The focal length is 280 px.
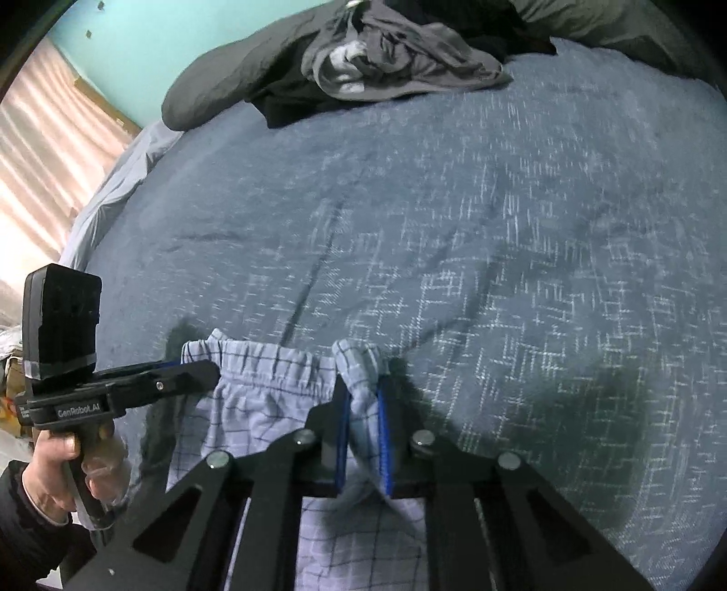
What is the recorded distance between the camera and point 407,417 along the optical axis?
0.295 ft

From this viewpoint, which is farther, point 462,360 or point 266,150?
point 266,150

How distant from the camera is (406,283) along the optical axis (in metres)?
0.155

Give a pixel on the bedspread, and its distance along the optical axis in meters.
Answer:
[500,227], 0.146 meters

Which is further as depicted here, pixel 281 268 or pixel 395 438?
pixel 281 268

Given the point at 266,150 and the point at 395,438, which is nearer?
the point at 395,438

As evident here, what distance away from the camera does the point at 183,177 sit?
1.530 feet

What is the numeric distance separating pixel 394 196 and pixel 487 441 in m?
0.167

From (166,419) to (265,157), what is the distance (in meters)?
0.321

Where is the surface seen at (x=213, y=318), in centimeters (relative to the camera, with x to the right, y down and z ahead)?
(-12.5, 0.4, 21.0)

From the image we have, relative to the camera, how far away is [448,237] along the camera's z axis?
0.157 meters

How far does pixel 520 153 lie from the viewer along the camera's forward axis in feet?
0.539

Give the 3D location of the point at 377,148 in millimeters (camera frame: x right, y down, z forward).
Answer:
(13, -152, 227)

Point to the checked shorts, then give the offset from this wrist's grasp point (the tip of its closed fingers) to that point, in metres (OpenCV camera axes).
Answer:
[268,387], offset (-0.052, 0.003, 0.011)

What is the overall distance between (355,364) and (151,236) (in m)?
0.491

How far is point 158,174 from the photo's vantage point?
0.664m

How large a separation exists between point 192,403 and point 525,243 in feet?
0.737

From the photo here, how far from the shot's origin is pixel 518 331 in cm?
12.2

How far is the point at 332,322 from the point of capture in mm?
163
